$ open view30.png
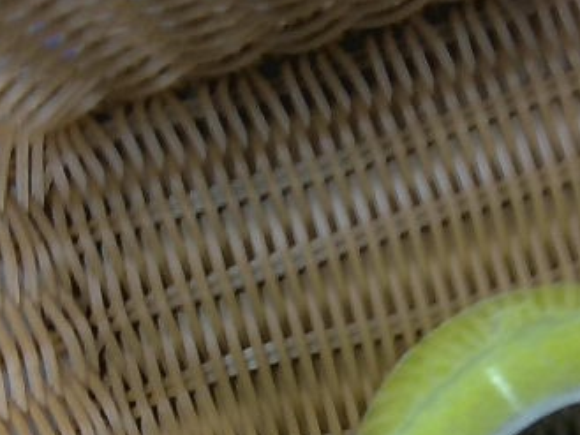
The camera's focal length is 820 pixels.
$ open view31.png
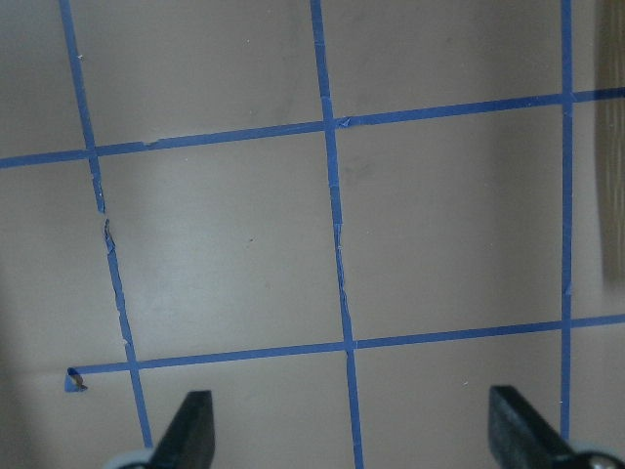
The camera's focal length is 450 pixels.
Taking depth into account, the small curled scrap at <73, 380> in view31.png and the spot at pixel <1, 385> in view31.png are 8.6cm apart.
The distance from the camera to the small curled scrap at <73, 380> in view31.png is 51.9cm.
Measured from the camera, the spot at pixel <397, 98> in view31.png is 45.2cm away.
